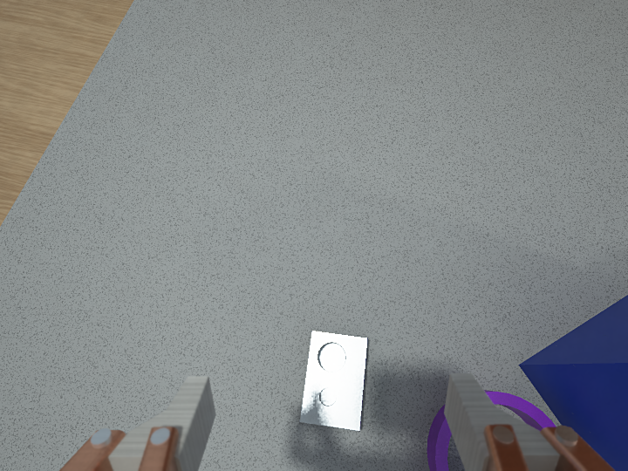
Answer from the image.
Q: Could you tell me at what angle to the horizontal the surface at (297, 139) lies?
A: 0°
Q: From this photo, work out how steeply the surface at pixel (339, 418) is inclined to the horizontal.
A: 0°
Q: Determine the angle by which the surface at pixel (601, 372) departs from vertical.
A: 0°
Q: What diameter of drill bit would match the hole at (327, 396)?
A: 1.3 centimeters
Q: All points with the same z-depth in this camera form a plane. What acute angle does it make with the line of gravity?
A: 70°
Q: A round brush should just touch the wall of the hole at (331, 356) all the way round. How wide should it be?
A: 2.3 centimeters
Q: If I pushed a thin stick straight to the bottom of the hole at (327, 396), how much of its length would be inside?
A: 0.7 centimeters
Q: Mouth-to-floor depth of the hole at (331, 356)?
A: 1.3 centimeters
